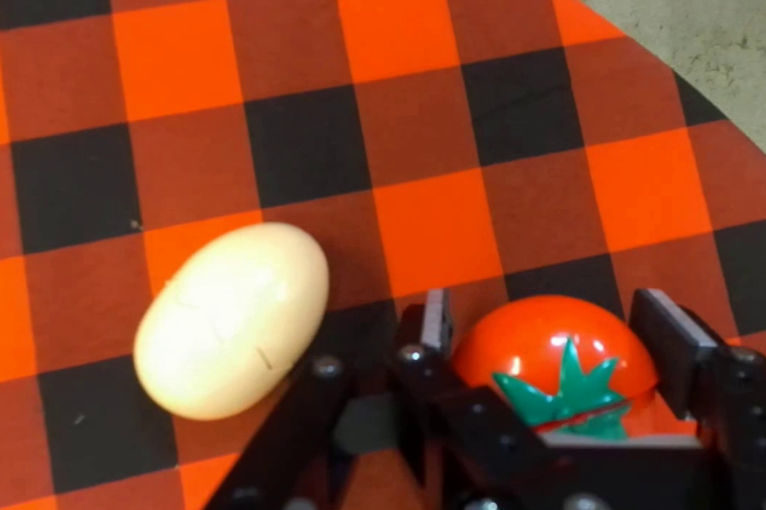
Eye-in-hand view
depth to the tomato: 5.5 in
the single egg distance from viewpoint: 5.9 in
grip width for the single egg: 1.8 in
